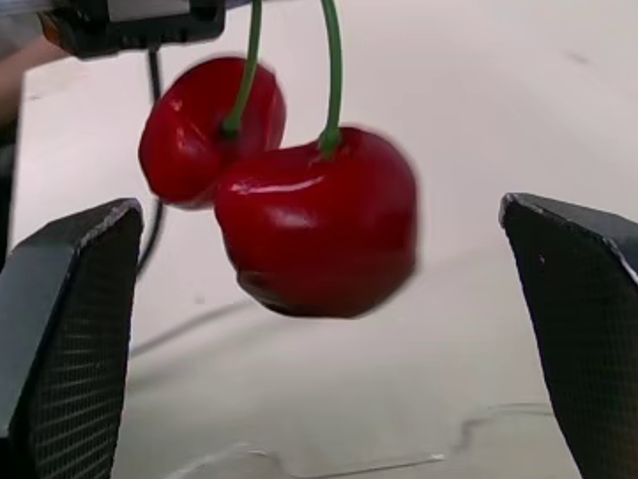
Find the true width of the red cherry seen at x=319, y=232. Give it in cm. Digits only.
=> 2.7
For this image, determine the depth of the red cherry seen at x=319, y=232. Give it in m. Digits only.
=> 0.091
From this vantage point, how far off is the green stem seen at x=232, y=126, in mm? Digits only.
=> 124
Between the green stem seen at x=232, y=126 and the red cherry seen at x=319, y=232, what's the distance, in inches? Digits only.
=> 1.5
